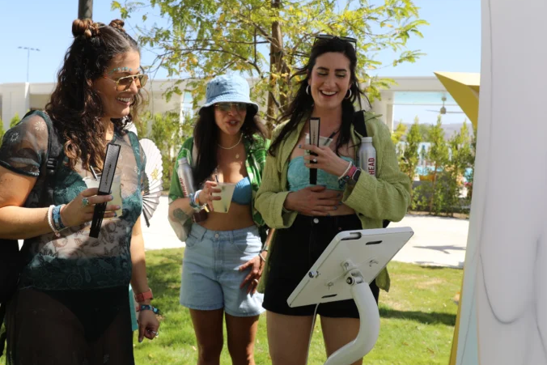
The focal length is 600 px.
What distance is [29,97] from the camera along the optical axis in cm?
3379

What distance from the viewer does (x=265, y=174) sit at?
9.71ft

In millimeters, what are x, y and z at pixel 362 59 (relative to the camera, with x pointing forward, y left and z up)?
(6033, -885, 1223)

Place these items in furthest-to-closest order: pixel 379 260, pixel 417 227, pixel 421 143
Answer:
pixel 421 143 > pixel 417 227 > pixel 379 260

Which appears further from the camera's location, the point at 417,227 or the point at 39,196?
the point at 417,227

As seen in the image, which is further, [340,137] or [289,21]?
[289,21]

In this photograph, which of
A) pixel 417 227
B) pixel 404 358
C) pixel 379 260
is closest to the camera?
pixel 379 260

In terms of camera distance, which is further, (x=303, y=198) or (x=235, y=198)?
(x=235, y=198)

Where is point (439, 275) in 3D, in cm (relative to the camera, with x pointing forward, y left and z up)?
(919, -250, -140)

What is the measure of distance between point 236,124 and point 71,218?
1419mm

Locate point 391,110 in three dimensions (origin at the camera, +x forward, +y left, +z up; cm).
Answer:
(2374, -458, 281)

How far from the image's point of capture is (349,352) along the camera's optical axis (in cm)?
178

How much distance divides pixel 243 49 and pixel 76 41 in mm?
4105

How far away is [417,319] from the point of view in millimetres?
6645

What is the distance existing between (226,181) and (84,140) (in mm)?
1200

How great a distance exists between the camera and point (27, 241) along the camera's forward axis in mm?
2070

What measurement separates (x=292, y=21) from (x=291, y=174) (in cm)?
343

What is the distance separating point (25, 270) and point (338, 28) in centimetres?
449

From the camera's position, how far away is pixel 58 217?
1.98 m

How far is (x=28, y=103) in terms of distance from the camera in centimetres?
3385

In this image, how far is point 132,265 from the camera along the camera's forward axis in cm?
255

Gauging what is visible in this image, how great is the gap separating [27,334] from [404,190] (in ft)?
5.41

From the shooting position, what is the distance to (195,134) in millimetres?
3318
